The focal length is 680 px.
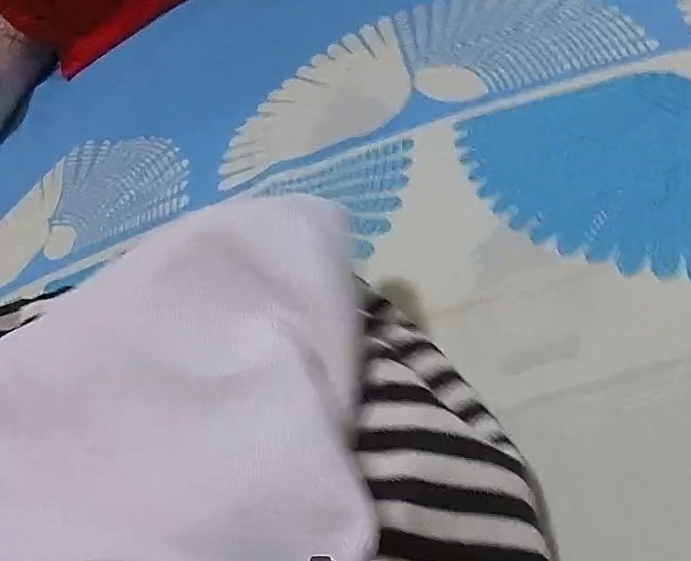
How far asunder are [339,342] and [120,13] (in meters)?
0.703

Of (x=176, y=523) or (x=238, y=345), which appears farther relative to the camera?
(x=238, y=345)

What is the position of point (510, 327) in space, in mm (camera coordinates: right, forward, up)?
(64, 263, -17)

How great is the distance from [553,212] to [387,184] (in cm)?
9.4

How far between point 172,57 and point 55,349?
48.2cm

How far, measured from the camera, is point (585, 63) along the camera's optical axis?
0.355 m

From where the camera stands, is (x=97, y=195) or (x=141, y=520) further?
(x=97, y=195)

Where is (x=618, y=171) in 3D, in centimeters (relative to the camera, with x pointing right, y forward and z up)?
(12.2, 29.3, 5.3)

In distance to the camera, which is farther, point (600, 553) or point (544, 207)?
point (544, 207)

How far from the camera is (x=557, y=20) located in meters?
0.395

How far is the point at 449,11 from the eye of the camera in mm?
457

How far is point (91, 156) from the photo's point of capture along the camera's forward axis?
0.566 m

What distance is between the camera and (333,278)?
19.5 cm

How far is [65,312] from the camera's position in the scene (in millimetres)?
234

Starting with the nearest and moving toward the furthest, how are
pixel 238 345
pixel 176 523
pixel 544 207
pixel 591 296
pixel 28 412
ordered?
pixel 176 523
pixel 238 345
pixel 28 412
pixel 591 296
pixel 544 207

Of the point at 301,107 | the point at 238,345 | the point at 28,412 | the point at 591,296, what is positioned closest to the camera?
the point at 238,345

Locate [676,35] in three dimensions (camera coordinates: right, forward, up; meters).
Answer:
(0.182, 0.341, 0.146)

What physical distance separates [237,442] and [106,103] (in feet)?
1.854

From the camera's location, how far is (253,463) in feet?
0.526

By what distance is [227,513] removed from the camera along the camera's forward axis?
0.155 meters

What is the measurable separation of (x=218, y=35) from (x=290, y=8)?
7.7cm

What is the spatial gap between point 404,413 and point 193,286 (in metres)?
0.081

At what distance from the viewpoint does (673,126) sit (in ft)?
0.970
